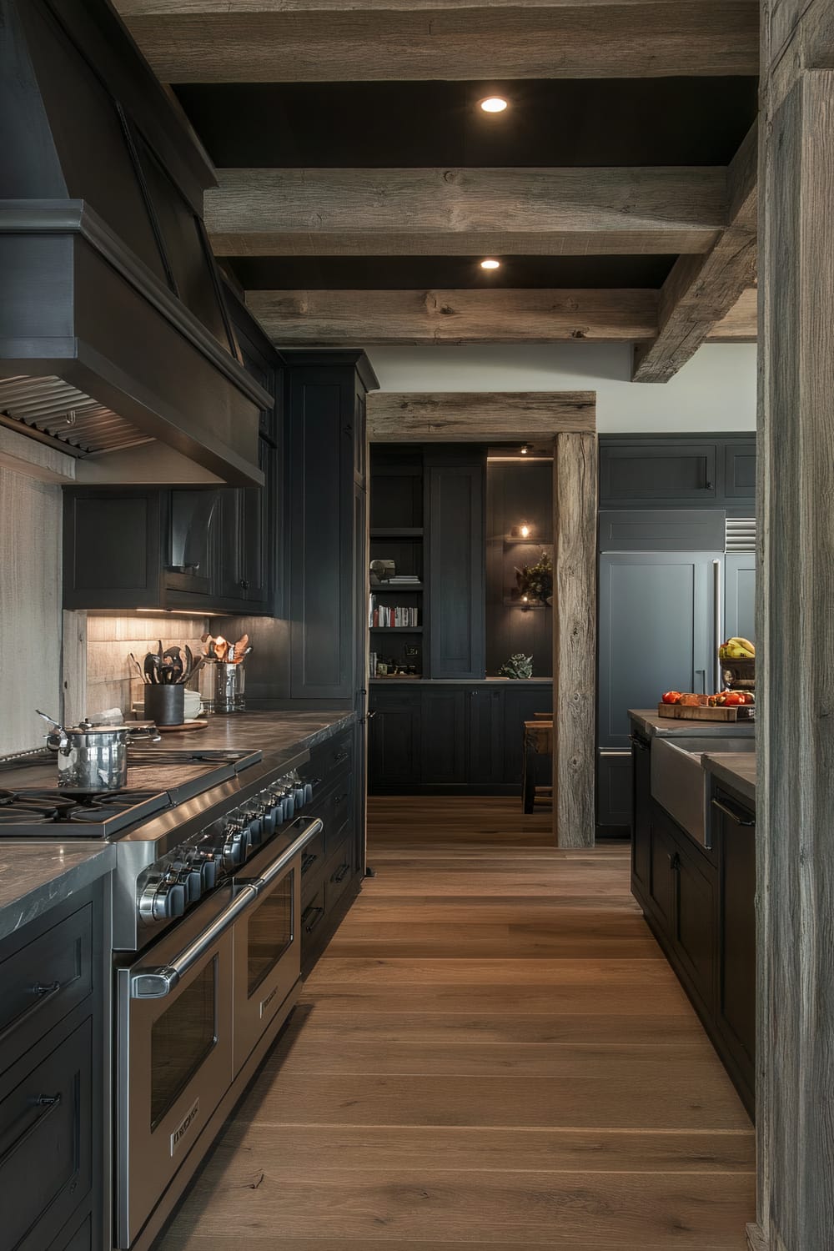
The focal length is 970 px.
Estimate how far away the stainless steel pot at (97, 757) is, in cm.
214.6
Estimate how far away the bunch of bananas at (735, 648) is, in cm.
430.9
